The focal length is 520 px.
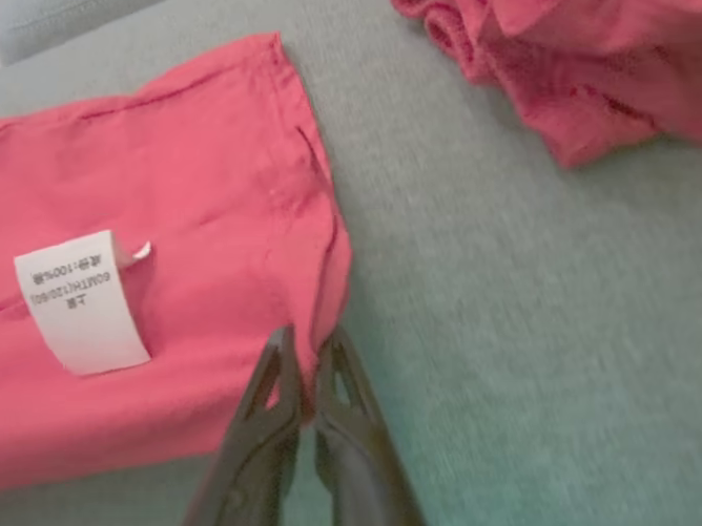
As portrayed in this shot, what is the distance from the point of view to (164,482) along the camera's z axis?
0.155 m

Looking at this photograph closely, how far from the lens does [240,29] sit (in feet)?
0.935

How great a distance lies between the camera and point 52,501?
6.21 inches

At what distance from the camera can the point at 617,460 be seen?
13.9cm

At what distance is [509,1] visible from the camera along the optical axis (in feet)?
0.529

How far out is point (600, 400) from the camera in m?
0.147

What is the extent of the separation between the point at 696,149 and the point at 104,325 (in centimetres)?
19.3

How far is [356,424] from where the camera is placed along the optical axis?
0.077 m

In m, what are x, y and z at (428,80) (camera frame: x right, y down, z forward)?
(0.032, -0.076, 0.226)

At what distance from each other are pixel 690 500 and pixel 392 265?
0.104m

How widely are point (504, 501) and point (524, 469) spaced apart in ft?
0.033

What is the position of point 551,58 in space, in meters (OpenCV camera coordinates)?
(0.064, -0.066, 0.176)

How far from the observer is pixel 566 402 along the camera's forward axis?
148mm

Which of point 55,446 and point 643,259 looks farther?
point 643,259

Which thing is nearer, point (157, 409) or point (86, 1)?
point (157, 409)

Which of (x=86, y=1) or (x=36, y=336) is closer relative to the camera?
(x=36, y=336)

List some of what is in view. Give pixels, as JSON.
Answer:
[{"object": "garment", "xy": [70, 226]}]

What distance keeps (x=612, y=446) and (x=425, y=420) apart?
0.049 metres
